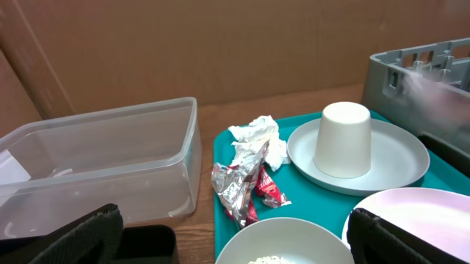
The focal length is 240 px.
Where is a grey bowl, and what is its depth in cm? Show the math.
Location: (294, 235)
Edges: (230, 240), (341, 240)
Apparent size = 341 - 230 = 111 px
Physical size ~ 9.5 cm
Depth = focal length * physical size / apparent size = 240 * 9.5 / 111 = 20.5 cm
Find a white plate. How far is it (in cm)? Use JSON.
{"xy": [415, 213], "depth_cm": 25.4}
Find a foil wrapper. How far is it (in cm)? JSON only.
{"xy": [234, 182], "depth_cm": 28.9}
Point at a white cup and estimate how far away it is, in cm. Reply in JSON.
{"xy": [343, 139], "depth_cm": 29.6}
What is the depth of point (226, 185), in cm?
29.1
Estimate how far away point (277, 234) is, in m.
0.227
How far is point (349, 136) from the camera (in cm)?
29.2
